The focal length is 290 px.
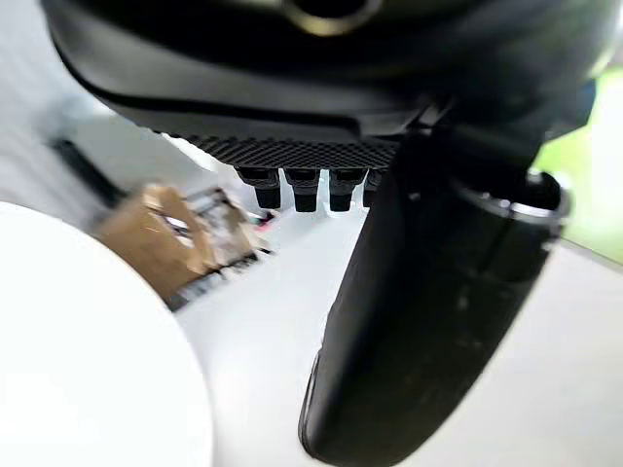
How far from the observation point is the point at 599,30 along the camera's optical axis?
40mm

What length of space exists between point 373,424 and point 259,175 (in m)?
0.105

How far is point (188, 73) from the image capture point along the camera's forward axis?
0.153ft

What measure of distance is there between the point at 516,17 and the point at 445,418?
0.076 m

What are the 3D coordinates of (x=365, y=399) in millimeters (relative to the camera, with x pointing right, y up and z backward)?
(9, -35, -67)

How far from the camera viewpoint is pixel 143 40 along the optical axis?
4.2 centimetres

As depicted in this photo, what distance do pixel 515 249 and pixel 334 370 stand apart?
0.047 m

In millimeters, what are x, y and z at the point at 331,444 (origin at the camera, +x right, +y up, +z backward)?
(1, -51, -76)

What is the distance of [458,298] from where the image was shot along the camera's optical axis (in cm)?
5.2

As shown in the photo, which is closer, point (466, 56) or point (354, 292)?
point (466, 56)

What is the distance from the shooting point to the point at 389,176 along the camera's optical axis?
5.9cm

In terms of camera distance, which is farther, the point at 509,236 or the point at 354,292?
the point at 354,292

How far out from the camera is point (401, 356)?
6.0cm

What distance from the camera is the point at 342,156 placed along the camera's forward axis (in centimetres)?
8.1

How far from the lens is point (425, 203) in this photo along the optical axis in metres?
0.051

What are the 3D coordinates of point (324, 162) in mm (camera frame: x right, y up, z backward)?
(-1, 26, -92)

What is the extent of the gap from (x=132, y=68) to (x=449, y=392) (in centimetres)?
8.4

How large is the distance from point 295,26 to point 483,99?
3.0cm

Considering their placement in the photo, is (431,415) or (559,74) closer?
(559,74)

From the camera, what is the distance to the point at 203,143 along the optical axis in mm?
76
